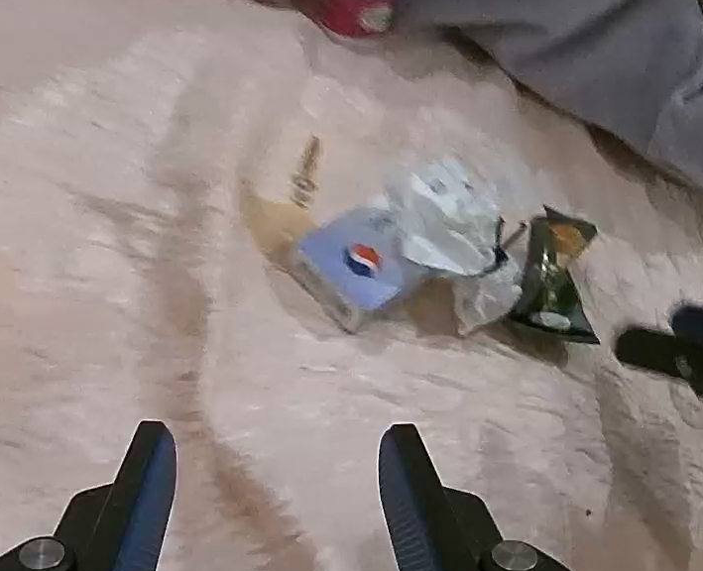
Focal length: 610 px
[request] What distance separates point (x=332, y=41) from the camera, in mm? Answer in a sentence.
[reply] From the viewpoint of this photo, point (x=332, y=41) is 402 mm away.
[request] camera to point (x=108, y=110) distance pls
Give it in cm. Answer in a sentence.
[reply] Point (x=108, y=110) has a depth from the camera of 29.4 cm.
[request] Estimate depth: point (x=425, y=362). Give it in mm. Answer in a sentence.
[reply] Point (x=425, y=362) is at a depth of 275 mm.
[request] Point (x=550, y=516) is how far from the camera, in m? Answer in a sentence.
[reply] The estimated depth of point (x=550, y=516) from the camera is 0.243 m.
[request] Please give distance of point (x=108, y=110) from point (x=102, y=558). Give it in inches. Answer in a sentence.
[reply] A straight line from point (x=108, y=110) to point (x=102, y=558) would be 10.7 in long.
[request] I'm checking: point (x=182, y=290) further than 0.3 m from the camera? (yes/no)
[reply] No.
